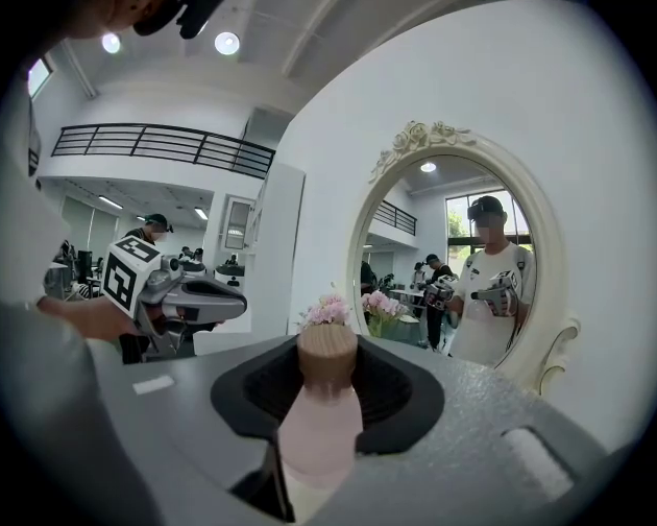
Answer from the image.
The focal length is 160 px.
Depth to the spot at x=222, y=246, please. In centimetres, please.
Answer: 158.2 cm
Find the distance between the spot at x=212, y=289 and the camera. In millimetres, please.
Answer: 202 mm
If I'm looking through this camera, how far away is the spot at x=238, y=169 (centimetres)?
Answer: 273.7 cm
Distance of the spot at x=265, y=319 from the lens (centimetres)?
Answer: 93.9 cm
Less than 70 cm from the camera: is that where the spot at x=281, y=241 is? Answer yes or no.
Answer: no
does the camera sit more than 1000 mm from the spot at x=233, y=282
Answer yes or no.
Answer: yes
